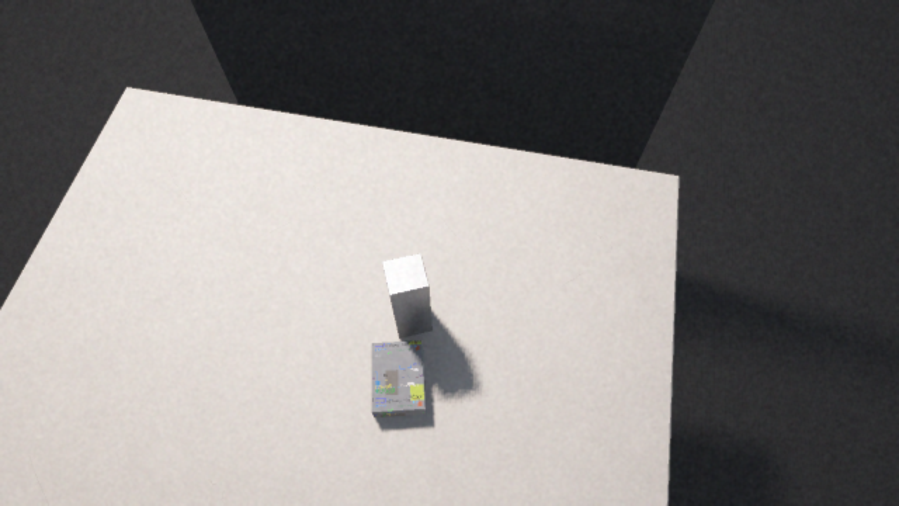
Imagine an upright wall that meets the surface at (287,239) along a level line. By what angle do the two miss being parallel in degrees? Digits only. 90
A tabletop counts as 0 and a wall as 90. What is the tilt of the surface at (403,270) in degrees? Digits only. 0
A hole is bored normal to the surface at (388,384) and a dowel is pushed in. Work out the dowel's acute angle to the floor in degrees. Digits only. 90
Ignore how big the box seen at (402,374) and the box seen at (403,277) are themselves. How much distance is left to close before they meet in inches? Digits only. 0.5
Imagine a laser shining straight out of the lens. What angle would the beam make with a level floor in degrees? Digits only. 63
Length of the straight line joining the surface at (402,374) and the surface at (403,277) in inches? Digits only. 5.1
